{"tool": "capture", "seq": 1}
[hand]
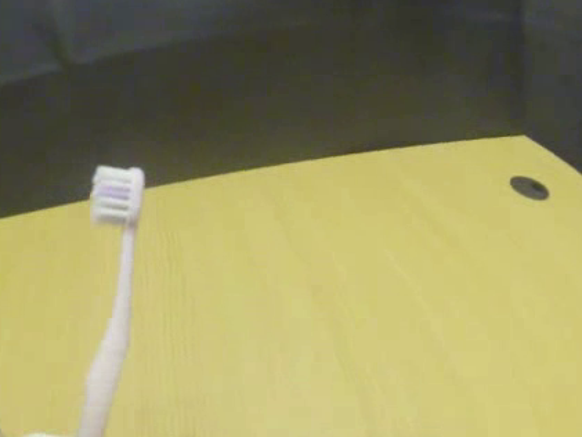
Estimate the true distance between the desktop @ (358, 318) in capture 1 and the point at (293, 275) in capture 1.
Estimated: 7.0cm.
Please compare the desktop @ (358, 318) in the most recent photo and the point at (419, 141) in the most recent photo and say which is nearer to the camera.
The desktop @ (358, 318) in the most recent photo, it seems.
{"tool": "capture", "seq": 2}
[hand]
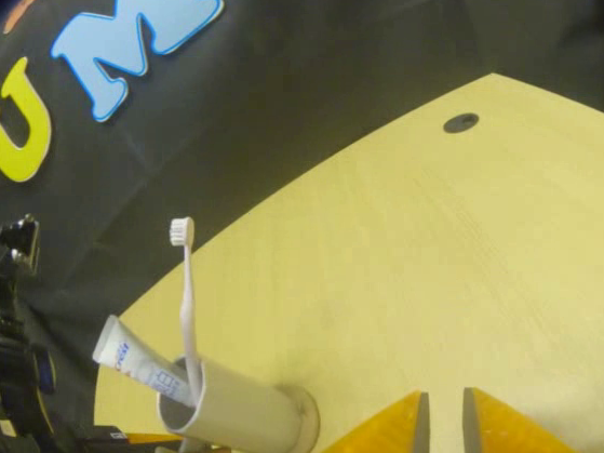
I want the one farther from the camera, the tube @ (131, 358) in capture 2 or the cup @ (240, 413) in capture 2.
The cup is farther.
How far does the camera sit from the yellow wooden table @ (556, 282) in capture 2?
22.0cm.
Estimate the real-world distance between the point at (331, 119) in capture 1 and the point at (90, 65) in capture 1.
About 26.8cm, straight-line.
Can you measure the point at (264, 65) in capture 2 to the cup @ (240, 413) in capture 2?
They're about 46.8cm apart.
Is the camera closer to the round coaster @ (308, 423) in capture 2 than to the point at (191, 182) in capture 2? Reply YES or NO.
YES.
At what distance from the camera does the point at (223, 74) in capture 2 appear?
Somewhere near 46.8cm.
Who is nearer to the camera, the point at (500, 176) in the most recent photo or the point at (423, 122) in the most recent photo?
Closer: the point at (500, 176) in the most recent photo
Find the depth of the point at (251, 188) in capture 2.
60.7cm or so.
